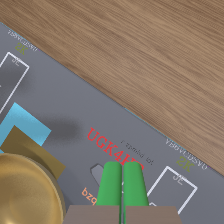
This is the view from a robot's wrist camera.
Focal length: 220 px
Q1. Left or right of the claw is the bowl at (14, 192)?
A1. left

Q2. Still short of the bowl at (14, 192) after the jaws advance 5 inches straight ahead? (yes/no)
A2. yes

